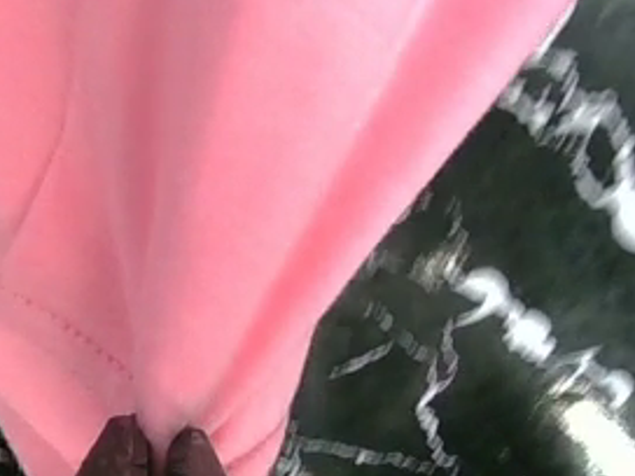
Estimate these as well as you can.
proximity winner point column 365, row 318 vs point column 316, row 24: Point column 316, row 24
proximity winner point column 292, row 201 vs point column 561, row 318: Point column 292, row 201
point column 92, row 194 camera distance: 6.9 in
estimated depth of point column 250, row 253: 6.2 in
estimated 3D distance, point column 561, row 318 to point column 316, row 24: 3.8 in
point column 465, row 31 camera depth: 6.5 in
